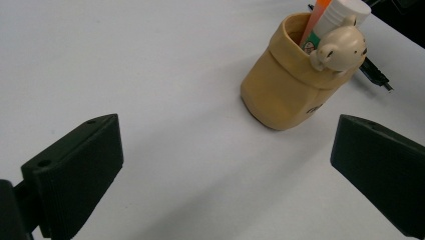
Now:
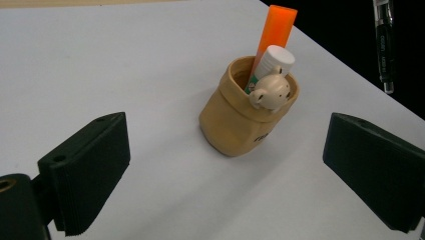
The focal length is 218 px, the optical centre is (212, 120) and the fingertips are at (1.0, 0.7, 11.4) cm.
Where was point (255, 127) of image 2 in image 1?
[311, 95]
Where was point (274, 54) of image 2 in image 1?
[344, 2]
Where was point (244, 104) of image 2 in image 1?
[302, 66]
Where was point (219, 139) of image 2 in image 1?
[264, 110]
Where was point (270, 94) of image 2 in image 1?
[342, 50]
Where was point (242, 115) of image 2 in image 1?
[297, 80]
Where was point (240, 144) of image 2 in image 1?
[290, 116]
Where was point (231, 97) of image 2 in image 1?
[284, 59]
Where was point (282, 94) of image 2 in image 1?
[357, 50]
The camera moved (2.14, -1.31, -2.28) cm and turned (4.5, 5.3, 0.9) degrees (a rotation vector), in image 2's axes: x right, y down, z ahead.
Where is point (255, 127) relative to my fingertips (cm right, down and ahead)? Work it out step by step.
Same point in image 1: (311, 95)
Lens distortion: small
With the camera's turn undone = (311, 95) rotated by (-4.5, -5.3, -0.9) degrees = (287, 111)
Disparity in x = 287 − 255 = 32 px
Pixels from centre = 287 − 212 = 75 px
Depth = (focal length × move right − pixels from centre × move ahead) / disparity = (218 × 2.14 − 75 × (-2.28)) / 32 = (466.52 − (-171)) / 32 = 637.52 / 32 = 19.9 cm
Right of the camera = (x − centre x) × depth / focal length = (255 − 212) × 19.9 / 218 = 3.9 cm
Down from the camera = (y − centre y) × depth / focal length = (127 − 120) × 19.9 / 218 = 0.6 cm
From the fingertips = (right, down, depth) − fingertips = (3.9, 0.6, 19.9) − (1.0, 0.7, 11.4) = (2.9, -0.1, 8.5) cm
If I closed now, would that point be between the fingertips? no
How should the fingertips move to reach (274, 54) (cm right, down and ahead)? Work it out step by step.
Same point in image 1: (344, 2)
Lens distortion: small
With the camera's turn undone = (344, 2) rotated by (-4.5, -5.3, -0.9) degrees = (312, 27)
Disparity in x = 312 − 274 = 38 px
Pixels from centre = 312 − 212 = 100 px
Depth = (focal length × move right − pixels from centre × move ahead) / disparity = (218 × 2.14 − 100 × (-2.28)) / 38 = (466.52 − (-228)) / 38 = 694.52 / 38 = 18.3 cm
Right of the camera = (x − centre x) × depth / focal length = (274 − 212) × 18.3 / 218 = 5.2 cm
Down from the camera = (y − centre y) × depth / focal length = (54 − 120) × 18.3 / 218 = -5.5 cm
From the fingertips = (right, down, depth) − fingertips = (5.2, -5.5, 18.3) − (1.0, 0.7, 11.4) = (4.2, -6.2, 6.9) cm
If I closed now, would that point be between the fingertips? no
